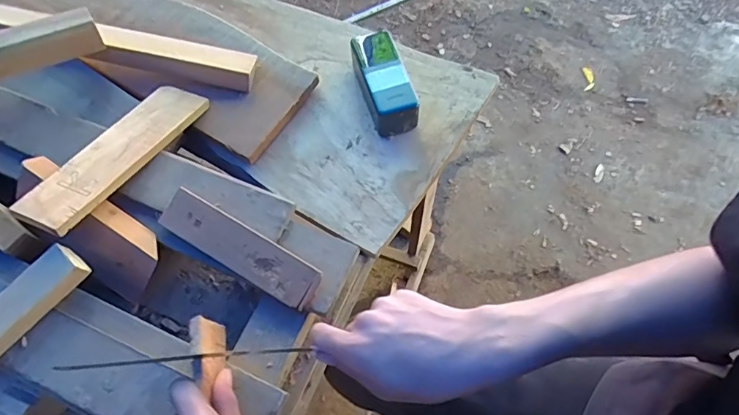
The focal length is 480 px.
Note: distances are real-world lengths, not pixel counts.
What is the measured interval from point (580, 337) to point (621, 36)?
145.9cm

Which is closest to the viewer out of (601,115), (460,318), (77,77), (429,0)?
(460,318)

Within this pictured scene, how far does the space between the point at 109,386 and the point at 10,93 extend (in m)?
0.403

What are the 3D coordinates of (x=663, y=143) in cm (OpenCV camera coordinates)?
(80.8, -17.6, 132.1)

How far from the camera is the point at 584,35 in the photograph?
4.968 feet

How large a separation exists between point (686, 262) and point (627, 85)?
4.020 feet

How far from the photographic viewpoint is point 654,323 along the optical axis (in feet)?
1.198

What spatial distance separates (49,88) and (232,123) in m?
0.247

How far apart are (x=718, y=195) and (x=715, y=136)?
0.189 meters

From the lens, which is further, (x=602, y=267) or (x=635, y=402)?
(x=602, y=267)

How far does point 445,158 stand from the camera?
0.602 metres

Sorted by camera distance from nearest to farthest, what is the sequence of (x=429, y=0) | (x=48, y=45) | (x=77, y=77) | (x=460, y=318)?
(x=460, y=318) → (x=48, y=45) → (x=77, y=77) → (x=429, y=0)

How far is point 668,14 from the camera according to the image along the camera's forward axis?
150.8cm

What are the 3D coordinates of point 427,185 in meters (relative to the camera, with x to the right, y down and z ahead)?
(0.071, -0.027, 0.584)

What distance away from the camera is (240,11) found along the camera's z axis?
2.325ft

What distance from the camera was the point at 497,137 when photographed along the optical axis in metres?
1.381

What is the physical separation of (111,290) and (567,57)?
4.667ft

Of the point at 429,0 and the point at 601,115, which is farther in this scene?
the point at 429,0

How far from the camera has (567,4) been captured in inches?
61.07

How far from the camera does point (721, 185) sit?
1249 millimetres

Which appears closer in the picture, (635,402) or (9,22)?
(635,402)

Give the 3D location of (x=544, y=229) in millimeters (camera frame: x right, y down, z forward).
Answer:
(454, 56, 1250)

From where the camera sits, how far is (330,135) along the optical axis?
62.1cm
